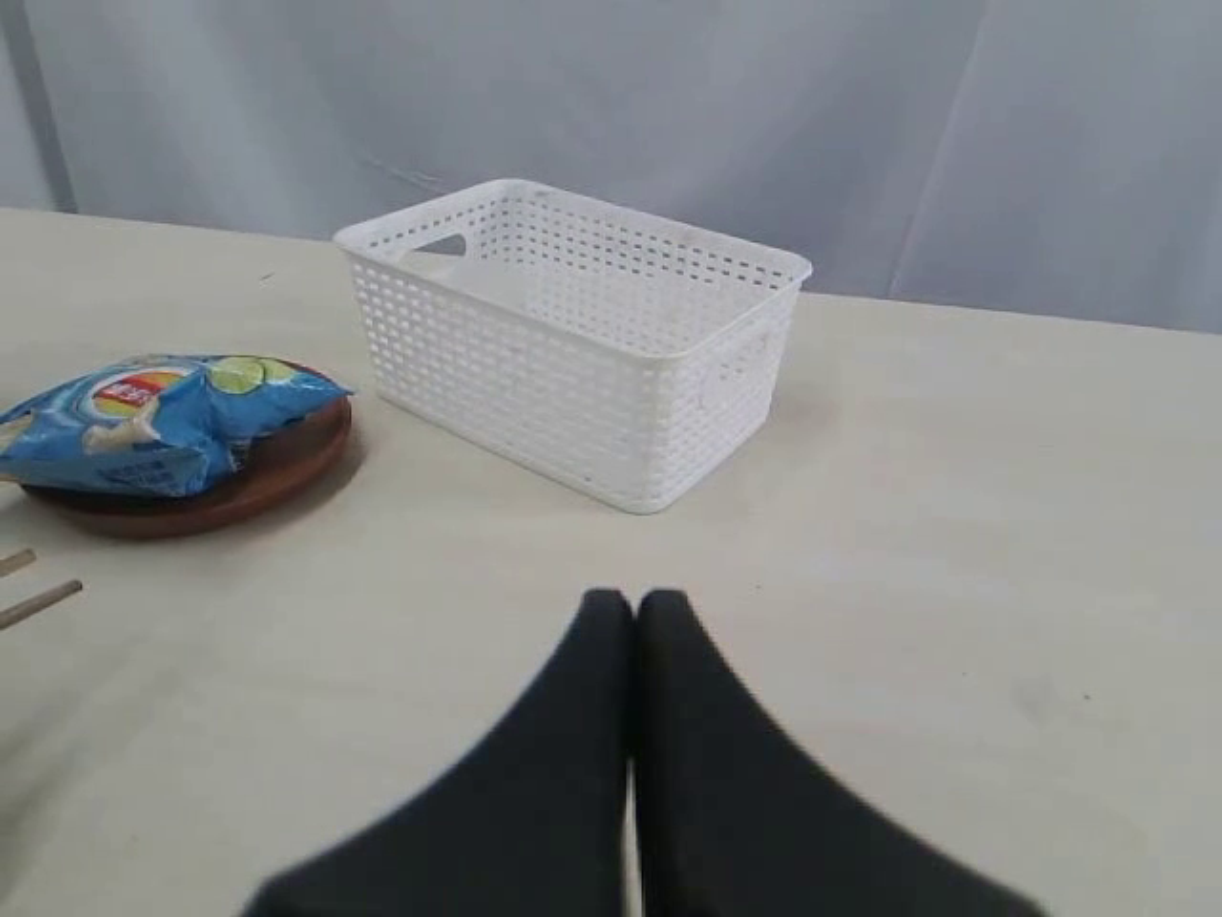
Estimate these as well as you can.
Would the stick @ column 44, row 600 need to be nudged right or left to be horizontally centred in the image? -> Right
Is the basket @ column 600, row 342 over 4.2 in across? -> Yes
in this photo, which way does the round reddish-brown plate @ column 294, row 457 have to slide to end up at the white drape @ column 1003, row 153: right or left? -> Right
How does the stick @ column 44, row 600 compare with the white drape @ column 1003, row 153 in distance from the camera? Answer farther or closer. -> Closer
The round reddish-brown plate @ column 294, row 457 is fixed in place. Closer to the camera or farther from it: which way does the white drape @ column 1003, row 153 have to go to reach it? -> Closer
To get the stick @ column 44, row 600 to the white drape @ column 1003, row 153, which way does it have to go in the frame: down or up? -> Up
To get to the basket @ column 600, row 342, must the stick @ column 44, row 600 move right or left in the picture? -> Right
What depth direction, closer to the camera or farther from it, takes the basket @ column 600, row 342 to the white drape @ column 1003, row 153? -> Farther
